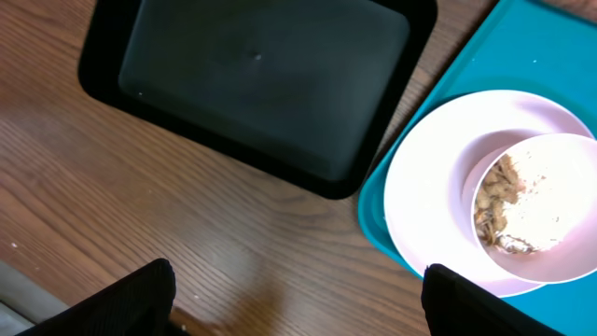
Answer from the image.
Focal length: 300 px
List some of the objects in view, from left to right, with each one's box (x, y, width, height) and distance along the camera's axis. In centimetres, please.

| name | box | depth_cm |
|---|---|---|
| black plastic tray | [78, 0, 359, 199] | 28.0 |
| teal tray | [358, 0, 239, 335] | 26.4 |
| pink plate | [384, 91, 209, 206] | 28.6 |
| pink bowl | [463, 133, 134, 151] | 25.5 |

